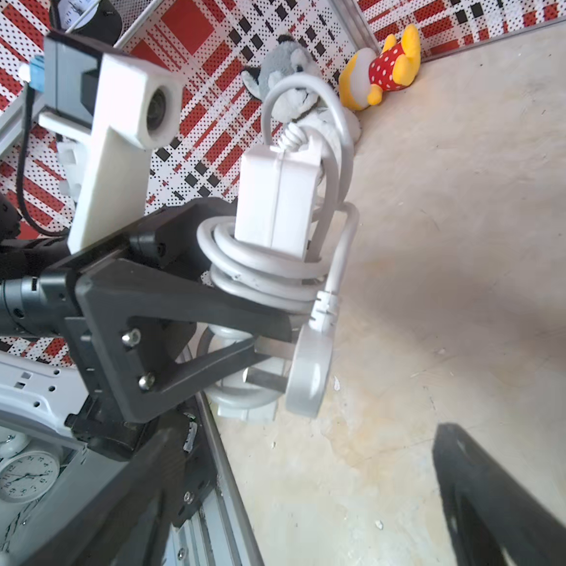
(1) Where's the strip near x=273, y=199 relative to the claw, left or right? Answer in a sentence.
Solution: In this image, the strip near x=273, y=199 sits on the gripper's left.
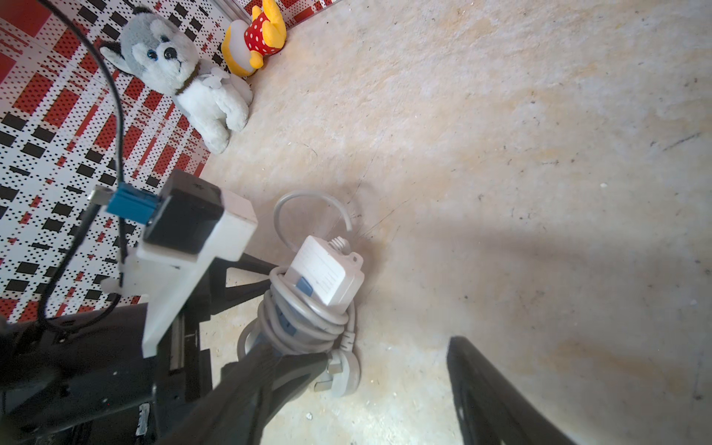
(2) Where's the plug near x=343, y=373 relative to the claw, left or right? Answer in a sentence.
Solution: In this image, the plug near x=343, y=373 sits on the gripper's left.
